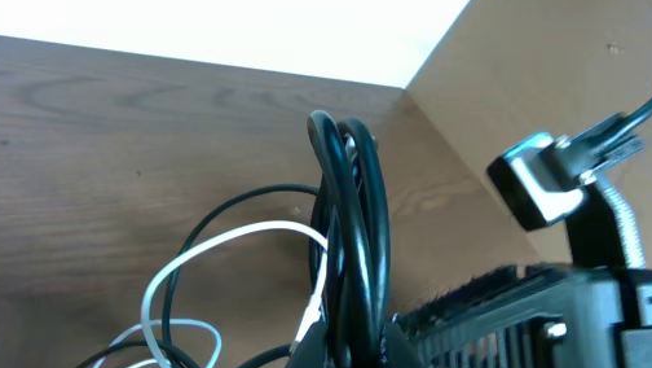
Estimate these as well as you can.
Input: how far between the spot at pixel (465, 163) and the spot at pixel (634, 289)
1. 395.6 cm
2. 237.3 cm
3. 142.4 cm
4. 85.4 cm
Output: 4. 85.4 cm
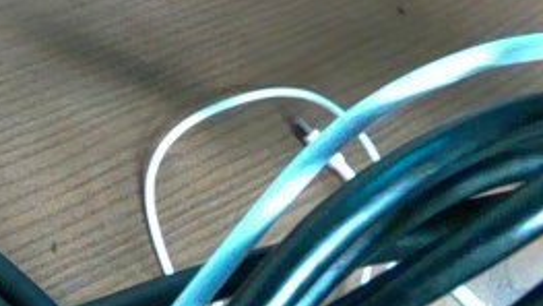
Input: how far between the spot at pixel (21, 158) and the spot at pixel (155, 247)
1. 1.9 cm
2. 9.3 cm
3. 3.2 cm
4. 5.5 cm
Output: 4. 5.5 cm
